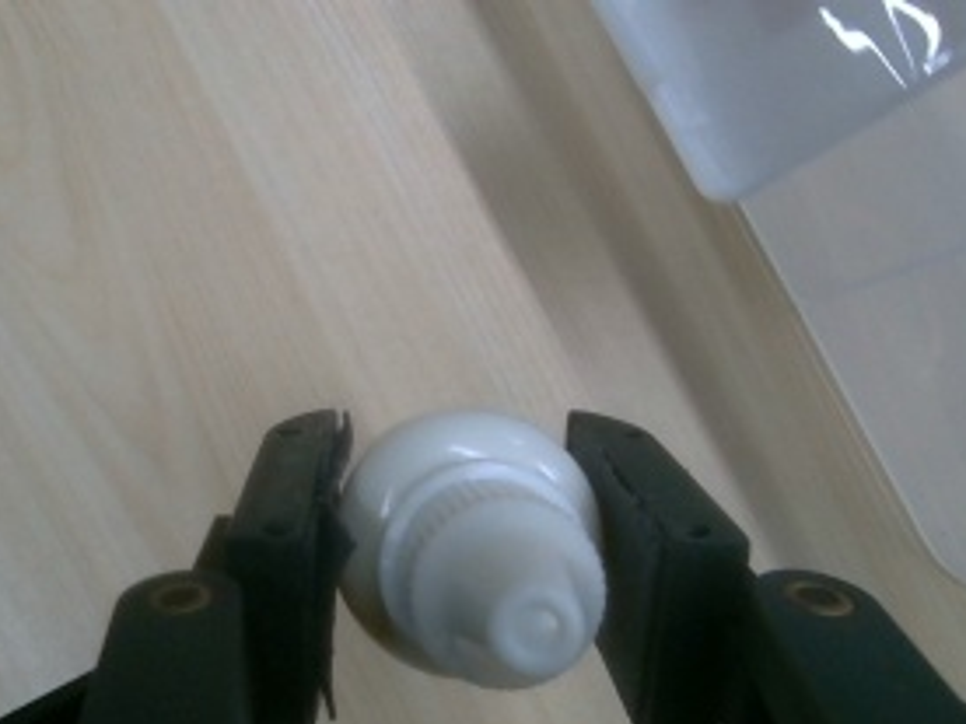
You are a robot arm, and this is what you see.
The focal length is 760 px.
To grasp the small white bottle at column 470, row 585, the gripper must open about 2.6 cm.
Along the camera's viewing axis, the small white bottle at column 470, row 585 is 7.1 cm out.
